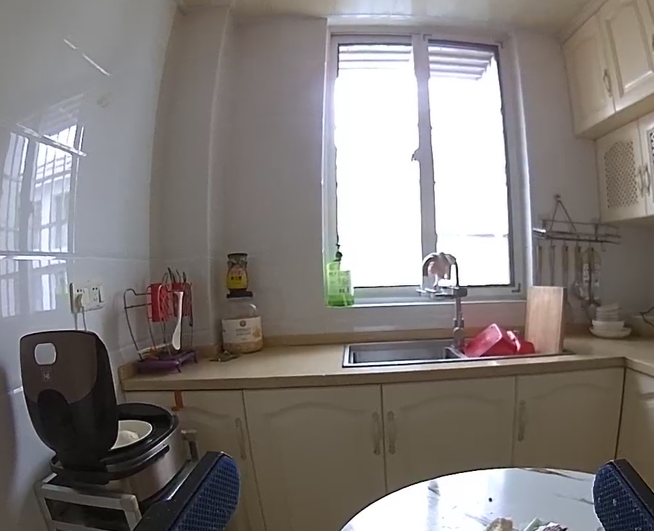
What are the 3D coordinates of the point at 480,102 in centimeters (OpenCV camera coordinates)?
(72.6, -84.7, 201.8)

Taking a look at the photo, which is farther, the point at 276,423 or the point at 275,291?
the point at 275,291

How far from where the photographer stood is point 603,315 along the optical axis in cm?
168.5

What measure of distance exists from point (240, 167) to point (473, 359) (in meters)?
1.257

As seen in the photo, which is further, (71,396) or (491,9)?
(491,9)

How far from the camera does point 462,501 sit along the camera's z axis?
601 mm

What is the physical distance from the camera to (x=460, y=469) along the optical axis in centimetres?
125.9

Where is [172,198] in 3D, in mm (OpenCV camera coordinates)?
(-633, -285, 1707)

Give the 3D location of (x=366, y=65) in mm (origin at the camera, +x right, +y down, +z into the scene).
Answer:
(156, -1017, 2054)

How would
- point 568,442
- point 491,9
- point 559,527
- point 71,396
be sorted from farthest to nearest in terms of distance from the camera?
1. point 491,9
2. point 568,442
3. point 71,396
4. point 559,527

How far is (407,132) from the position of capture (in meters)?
2.016

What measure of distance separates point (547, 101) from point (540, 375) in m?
1.398

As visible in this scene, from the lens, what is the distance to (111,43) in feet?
4.142

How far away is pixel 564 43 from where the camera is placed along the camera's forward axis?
1.871 meters

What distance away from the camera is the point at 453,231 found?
1985 millimetres

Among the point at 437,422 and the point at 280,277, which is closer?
the point at 437,422

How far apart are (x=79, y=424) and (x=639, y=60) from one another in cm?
210.5

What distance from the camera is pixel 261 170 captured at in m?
1.892

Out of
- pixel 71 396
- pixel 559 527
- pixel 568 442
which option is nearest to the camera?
pixel 559 527

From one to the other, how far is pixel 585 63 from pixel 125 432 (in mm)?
2311

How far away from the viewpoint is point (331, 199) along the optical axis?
1.954m

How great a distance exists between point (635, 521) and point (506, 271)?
6.724 feet

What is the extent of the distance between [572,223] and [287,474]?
165.4cm
